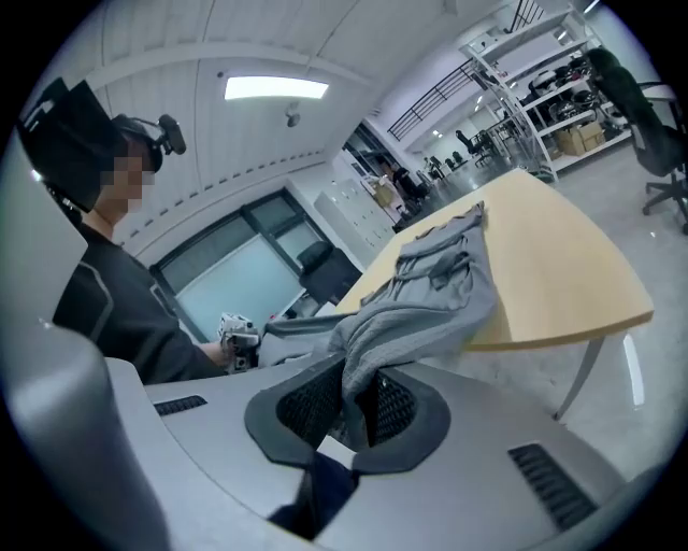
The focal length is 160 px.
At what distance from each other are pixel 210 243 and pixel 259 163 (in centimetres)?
152.5

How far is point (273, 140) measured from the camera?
1916 mm

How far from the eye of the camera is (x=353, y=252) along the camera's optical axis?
2.977 meters

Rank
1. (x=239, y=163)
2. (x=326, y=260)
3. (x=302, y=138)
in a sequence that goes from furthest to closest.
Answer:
(x=302, y=138)
(x=239, y=163)
(x=326, y=260)

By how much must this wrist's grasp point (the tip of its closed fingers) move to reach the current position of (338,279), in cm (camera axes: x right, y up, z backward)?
(-11.4, 1.7, -125.8)

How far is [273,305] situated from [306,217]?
1.742 m

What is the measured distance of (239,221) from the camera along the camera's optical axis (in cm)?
239.3

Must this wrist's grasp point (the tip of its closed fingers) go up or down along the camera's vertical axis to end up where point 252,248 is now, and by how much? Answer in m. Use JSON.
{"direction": "up", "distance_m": 0.490}

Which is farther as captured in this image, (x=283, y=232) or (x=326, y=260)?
(x=283, y=232)

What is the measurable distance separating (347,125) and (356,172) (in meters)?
1.364

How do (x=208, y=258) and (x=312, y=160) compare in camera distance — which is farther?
(x=312, y=160)

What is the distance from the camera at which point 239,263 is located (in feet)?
7.246

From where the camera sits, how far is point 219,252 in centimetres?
212.1

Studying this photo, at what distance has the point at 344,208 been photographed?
2.584 meters

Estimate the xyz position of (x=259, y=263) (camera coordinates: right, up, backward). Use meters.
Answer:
(-1.487, 0.190, -2.391)

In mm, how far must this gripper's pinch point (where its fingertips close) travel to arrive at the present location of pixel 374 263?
1001

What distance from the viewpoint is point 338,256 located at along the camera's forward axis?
1.464m

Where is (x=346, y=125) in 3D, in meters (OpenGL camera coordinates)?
(-0.115, 2.950, -2.533)

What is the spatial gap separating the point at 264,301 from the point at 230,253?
928 millimetres

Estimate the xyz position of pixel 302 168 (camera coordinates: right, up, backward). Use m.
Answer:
(-1.016, 2.173, -2.890)

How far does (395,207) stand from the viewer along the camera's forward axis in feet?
13.719

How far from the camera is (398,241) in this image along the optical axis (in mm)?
1102

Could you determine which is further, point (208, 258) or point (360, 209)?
point (360, 209)

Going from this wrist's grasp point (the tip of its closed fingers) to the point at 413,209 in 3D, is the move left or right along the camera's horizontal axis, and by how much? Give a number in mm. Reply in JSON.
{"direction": "right", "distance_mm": 1626}

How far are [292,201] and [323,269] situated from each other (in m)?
2.328

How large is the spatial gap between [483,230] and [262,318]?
8.654 ft

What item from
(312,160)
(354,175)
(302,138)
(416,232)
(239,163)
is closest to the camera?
(416,232)
